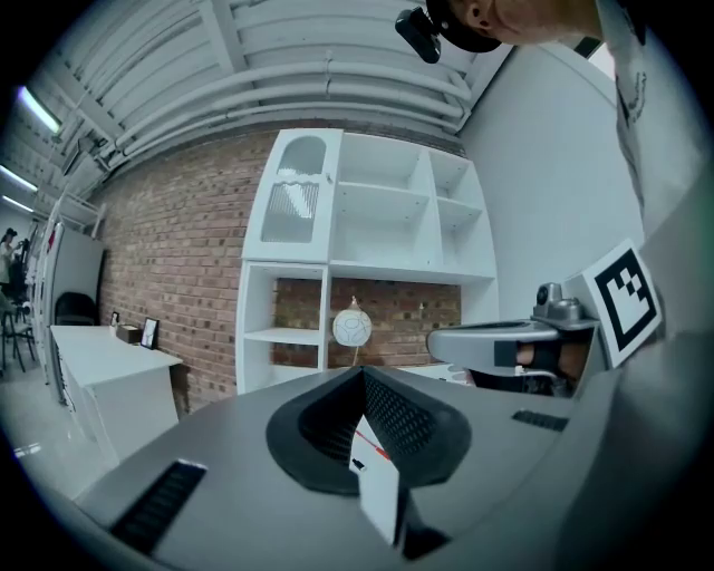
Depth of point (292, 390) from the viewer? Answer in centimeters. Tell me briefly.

The z-distance from the camera to point (292, 390) is 6.9cm.

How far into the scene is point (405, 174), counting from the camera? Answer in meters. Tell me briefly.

The camera is separated from point (405, 174) by 0.855m.

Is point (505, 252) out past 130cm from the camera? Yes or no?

No.

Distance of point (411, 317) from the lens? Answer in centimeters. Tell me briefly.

Seen from the camera, point (411, 317) lies at a depth of 85.3cm.

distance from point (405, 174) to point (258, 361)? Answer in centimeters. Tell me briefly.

distance from point (405, 174) to point (258, 361) is roughly 117.4cm

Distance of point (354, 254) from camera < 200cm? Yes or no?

Yes.

